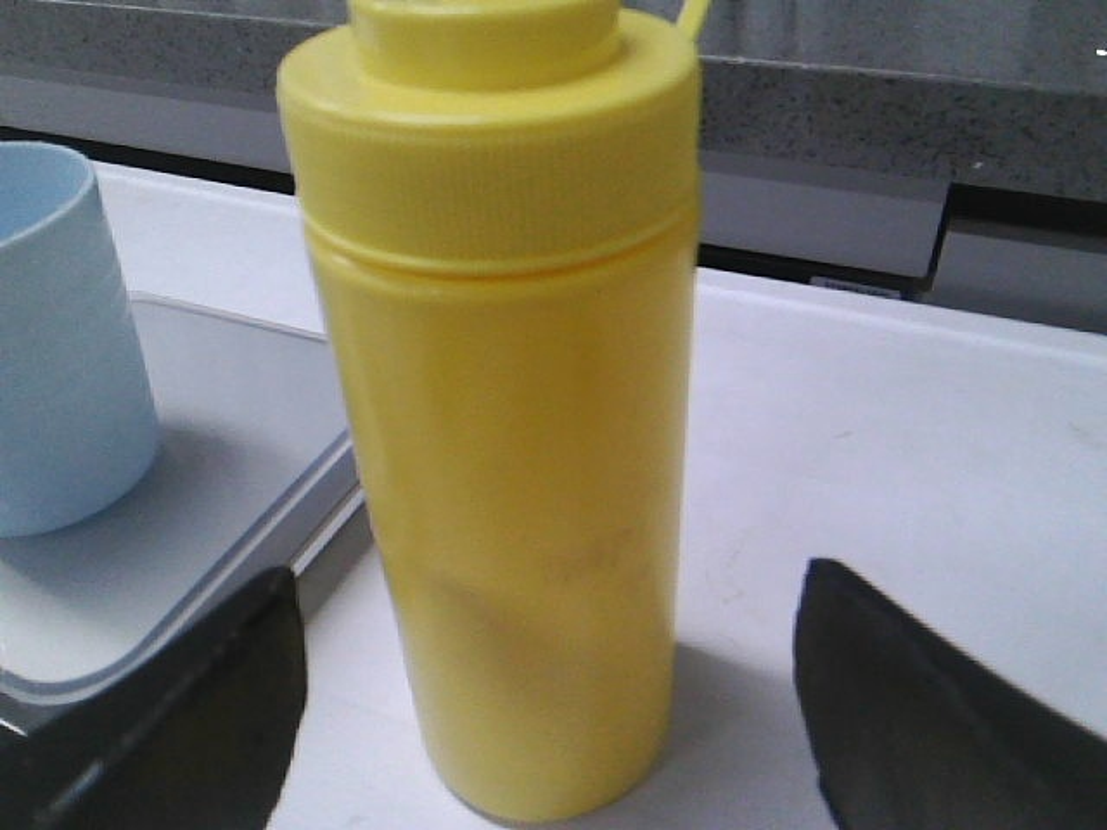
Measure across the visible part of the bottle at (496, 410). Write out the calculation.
True size ≈ 5.8 cm
Edges: (348, 410), (684, 410)
Size in the image = 684 − 348 = 336 px
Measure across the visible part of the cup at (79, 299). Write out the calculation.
True size ≈ 9.2 cm
Edges: (79, 154), (79, 519)
Size in the image = 519 − 154 = 365 px
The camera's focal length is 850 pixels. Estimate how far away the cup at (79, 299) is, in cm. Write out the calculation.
Depth = focal length × true size / size in the image = 850 × 9.2 / 365 = 21.4 cm
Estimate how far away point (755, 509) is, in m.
0.276
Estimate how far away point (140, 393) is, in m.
0.232
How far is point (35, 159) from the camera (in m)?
0.223
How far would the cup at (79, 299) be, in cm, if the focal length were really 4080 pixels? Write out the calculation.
Depth = focal length × true size / size in the image = 4080 × 9.2 / 365 = 102.8 cm
